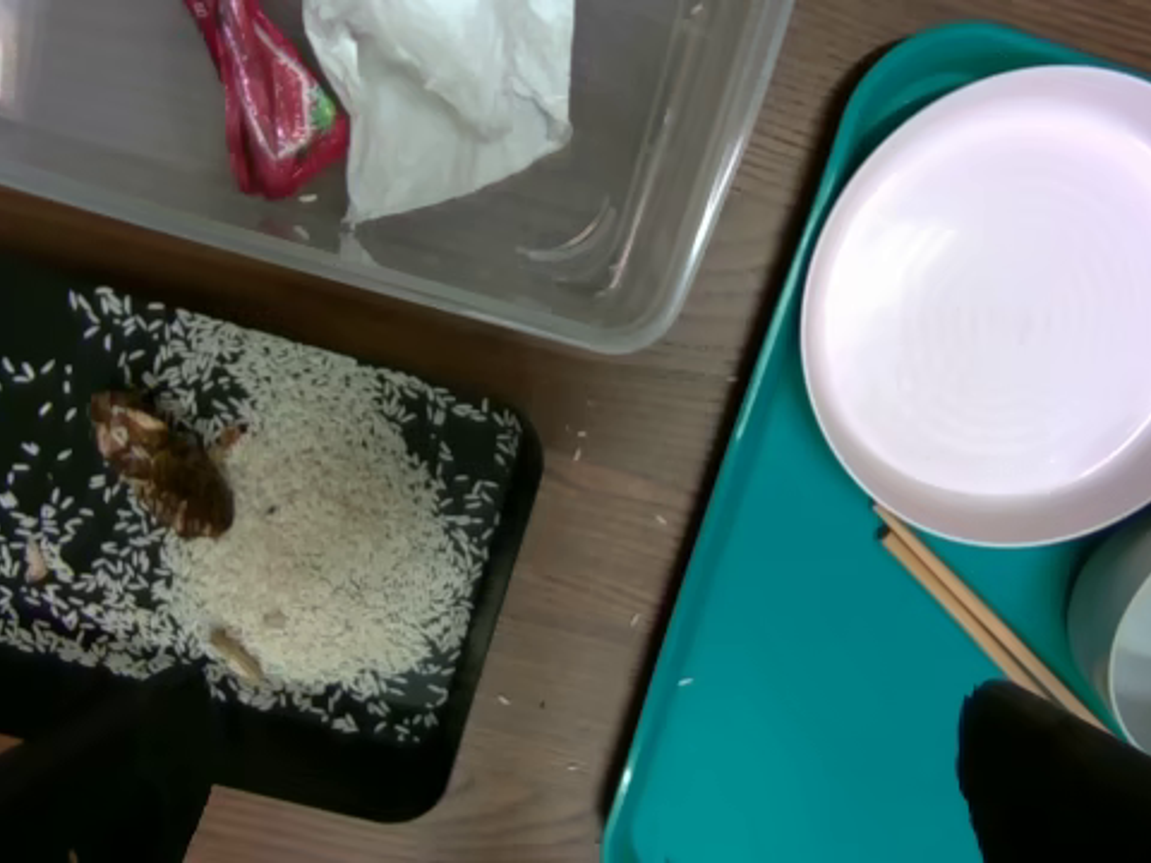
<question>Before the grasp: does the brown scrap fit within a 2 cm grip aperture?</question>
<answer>No.</answer>
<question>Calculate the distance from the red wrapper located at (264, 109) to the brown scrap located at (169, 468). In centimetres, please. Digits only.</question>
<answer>14</answer>
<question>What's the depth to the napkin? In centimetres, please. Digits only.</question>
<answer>27</answer>
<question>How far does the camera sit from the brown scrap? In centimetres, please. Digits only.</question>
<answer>30</answer>
